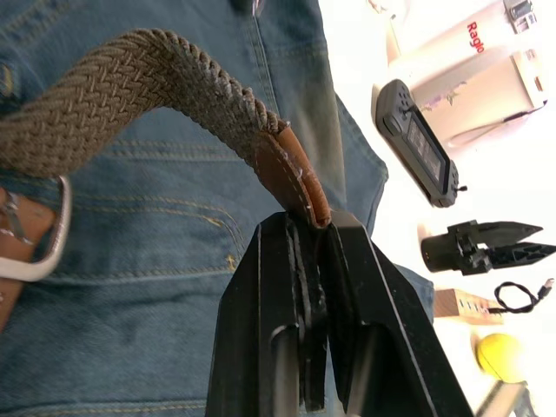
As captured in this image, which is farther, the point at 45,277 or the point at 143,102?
the point at 45,277

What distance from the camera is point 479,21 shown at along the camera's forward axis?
52.9 cm

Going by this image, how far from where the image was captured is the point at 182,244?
185mm

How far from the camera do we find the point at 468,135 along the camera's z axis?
583mm

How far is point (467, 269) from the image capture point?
0.454 metres

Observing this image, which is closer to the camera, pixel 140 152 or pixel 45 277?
pixel 45 277

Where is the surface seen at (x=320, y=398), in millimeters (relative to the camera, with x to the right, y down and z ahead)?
(8, 40, 70)

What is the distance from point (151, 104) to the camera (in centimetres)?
10.1

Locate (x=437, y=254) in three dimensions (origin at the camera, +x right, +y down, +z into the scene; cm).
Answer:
(21.8, 6.8, 47.4)

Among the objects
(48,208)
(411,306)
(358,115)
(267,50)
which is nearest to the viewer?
(411,306)

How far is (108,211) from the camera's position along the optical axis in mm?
160

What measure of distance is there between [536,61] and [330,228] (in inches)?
23.44

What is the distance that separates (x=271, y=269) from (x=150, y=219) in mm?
128

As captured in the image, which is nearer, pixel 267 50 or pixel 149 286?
pixel 149 286

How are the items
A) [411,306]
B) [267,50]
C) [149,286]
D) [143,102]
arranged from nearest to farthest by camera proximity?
[411,306] < [143,102] < [149,286] < [267,50]

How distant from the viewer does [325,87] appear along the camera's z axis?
327mm

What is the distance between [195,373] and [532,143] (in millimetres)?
622

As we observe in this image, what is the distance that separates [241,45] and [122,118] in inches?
8.81

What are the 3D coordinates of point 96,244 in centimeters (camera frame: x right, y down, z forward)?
(-8.0, 1.7, 15.0)

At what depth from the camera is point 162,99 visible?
101 millimetres

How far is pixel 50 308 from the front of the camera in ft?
0.432

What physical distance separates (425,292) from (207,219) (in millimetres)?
336

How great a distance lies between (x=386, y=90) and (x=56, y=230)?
495 millimetres
